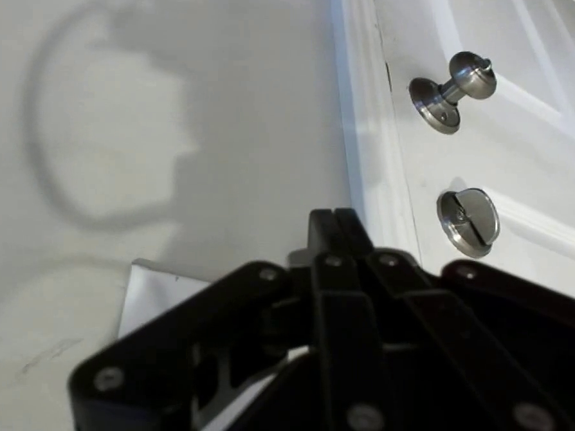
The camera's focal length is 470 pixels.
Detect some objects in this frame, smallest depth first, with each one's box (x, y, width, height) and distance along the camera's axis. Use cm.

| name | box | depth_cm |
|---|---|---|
| silver deadbolt lock | [437, 188, 63, 70] | 40.5 |
| silver door knob | [409, 51, 88, 83] | 45.1 |

